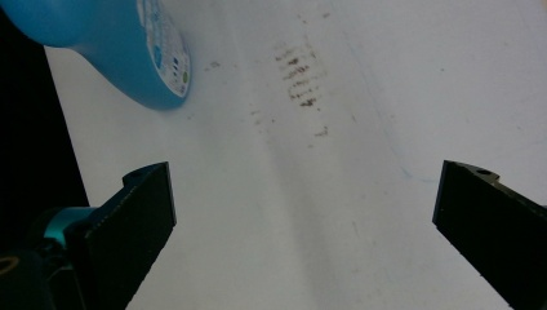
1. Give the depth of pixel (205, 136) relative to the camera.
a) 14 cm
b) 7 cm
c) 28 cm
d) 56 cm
c)
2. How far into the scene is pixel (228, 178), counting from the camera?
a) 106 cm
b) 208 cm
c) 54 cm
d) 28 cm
d)
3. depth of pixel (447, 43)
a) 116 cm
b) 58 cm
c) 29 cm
c)
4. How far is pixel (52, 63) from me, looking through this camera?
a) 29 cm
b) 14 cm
a)
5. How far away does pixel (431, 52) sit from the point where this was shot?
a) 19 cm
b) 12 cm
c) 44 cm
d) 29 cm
d)
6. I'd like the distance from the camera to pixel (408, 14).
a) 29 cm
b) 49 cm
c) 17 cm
a)
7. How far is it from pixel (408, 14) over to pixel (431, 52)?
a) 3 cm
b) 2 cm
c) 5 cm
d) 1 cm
c)
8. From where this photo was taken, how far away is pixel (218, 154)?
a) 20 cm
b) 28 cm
b)
